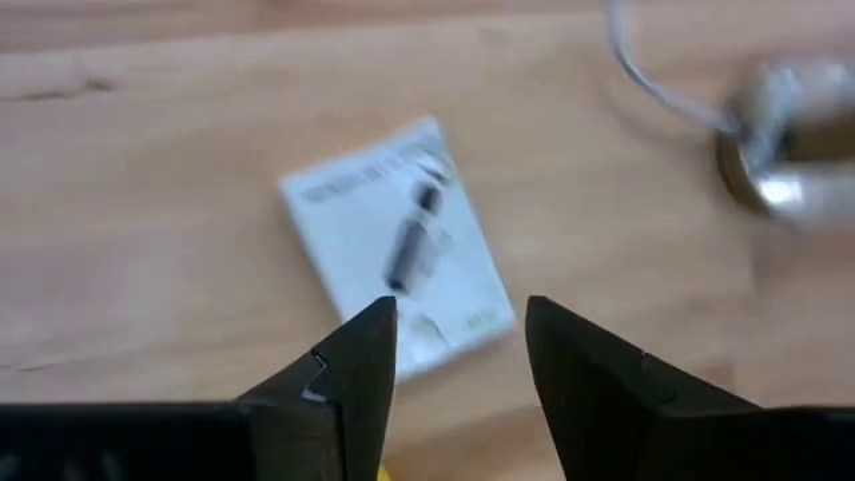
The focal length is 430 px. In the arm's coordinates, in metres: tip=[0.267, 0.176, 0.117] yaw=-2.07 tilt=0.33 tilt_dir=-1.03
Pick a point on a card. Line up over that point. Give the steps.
Card: pixel (398, 246)
Where the gripper would land: (412, 266)
Error right in the picture ~ -0.008 m
Error up in the picture ~ 0.010 m
Picture right, in the arm's axes = (cos(yaw), sin(yaw)) = (cos(-2.07), sin(-2.07)) = (-0.479, -0.878)
Picture up, in the arm's axes = (-sin(yaw), cos(yaw)) = (0.878, -0.479)
Move = error right * picture right + error up * picture up = -0.008 * (-0.479, -0.878) + 0.010 * (0.878, -0.479) = (0.013, 0.002) m
Target = tip + move = (0.267, 0.176) + (0.013, 0.002) = (0.280, 0.178) m
Distance to move = sqrt(0.013**2 + 0.002**2) = 0.013 m
Lined up before the move (within 0.02 m)? 0.013 < 0.02, so yes
